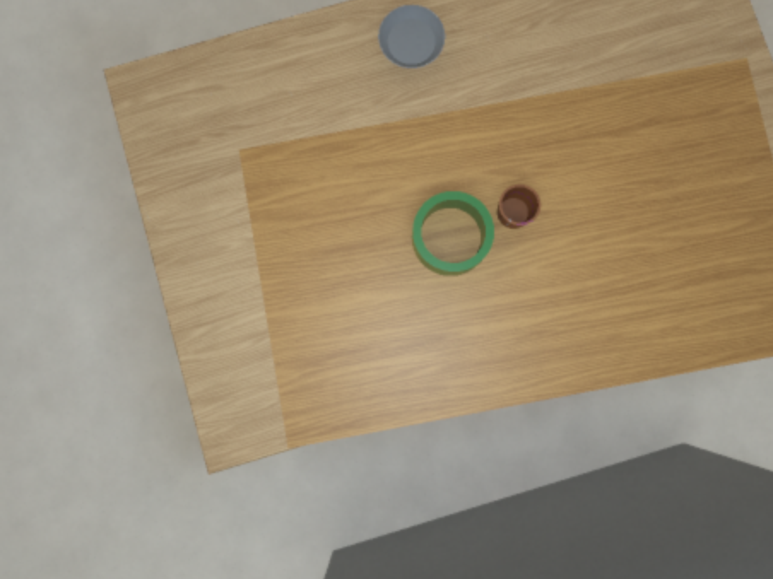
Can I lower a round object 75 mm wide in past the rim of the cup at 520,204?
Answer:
no
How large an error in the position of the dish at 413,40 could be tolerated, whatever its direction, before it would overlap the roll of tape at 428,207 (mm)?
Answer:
169
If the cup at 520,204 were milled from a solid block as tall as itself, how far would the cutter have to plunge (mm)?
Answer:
43
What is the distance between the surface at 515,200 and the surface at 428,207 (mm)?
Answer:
122
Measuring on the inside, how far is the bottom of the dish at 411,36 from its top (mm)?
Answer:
15
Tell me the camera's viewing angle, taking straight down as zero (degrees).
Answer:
5
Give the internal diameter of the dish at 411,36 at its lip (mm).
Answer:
82
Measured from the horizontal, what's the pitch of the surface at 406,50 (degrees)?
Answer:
1
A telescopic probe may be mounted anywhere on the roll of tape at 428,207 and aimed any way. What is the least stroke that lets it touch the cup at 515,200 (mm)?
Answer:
13
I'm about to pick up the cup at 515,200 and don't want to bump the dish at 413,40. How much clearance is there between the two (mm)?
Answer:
191
